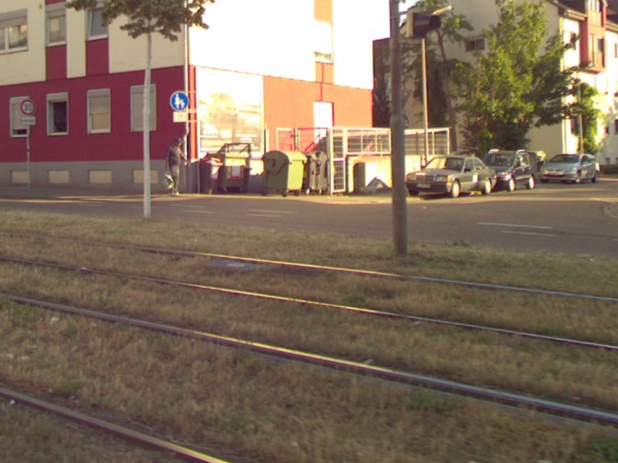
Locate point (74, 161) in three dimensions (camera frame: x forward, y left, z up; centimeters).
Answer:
(2775, 839, 238)

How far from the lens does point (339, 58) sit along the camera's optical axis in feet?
109

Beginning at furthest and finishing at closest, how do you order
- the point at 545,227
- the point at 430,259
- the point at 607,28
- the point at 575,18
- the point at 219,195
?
the point at 607,28 > the point at 575,18 > the point at 219,195 > the point at 545,227 > the point at 430,259

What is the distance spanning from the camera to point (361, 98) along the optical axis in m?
35.2

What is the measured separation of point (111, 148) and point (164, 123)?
101 inches

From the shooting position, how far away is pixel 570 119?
54.7 meters

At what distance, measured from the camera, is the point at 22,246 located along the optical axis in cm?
981

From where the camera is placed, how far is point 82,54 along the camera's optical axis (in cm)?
2707

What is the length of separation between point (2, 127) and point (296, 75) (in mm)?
11565

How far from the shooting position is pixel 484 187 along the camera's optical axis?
29380 millimetres

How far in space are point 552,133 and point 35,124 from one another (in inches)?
1435

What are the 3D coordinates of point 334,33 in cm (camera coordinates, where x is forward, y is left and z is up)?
(3282, -107, 796)

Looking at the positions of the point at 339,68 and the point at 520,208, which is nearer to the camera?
the point at 520,208

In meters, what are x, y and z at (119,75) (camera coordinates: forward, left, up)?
(26.32, 6.45, 5.11)

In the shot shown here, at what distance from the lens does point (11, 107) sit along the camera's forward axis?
29.0 metres

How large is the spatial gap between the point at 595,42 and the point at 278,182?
130 ft

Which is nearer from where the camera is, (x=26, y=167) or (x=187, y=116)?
(x=187, y=116)

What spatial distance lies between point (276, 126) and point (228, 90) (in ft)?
10.4

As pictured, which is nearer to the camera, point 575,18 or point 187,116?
point 187,116

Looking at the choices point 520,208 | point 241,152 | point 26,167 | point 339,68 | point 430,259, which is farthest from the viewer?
point 339,68

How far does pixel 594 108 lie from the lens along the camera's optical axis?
55183mm

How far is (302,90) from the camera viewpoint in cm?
3084

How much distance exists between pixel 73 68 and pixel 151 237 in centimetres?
1871
